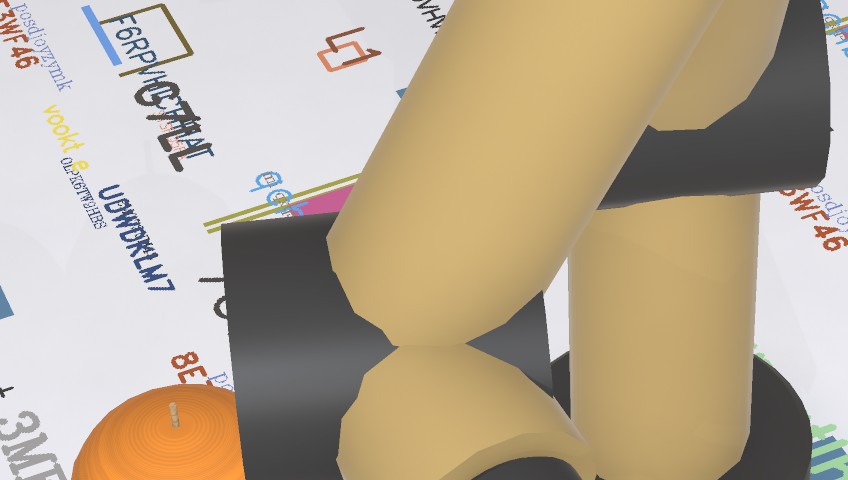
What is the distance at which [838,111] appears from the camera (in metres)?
1.185

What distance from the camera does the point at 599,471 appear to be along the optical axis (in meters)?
0.992

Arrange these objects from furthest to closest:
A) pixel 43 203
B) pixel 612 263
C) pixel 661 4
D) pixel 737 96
pixel 43 203
pixel 612 263
pixel 737 96
pixel 661 4

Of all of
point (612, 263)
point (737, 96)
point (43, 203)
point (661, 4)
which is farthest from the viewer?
point (43, 203)

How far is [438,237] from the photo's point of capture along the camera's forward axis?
77.4cm

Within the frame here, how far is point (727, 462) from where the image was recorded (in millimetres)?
989

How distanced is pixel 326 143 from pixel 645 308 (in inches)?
11.44

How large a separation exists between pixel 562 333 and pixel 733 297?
0.170 meters

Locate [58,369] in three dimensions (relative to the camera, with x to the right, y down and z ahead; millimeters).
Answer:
(-142, 50, 1095)

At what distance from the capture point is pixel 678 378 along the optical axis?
947mm

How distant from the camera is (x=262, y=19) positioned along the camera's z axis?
1250 mm

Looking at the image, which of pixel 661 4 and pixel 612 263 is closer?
pixel 661 4

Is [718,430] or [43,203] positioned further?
[43,203]

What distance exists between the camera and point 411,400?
2.575 ft

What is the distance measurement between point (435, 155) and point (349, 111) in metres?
0.438

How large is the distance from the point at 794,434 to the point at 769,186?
0.144 metres

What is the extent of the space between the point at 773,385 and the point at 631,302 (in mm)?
117

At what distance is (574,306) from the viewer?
953 mm

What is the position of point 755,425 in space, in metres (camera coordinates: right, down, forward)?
(0.118, 0.066, 1.008)

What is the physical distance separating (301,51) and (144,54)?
69 mm

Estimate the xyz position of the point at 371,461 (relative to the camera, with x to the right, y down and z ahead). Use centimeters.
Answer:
(-1.5, 6.2, 78.7)

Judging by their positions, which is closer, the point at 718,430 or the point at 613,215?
the point at 613,215

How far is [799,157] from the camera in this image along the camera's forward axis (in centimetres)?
87.4
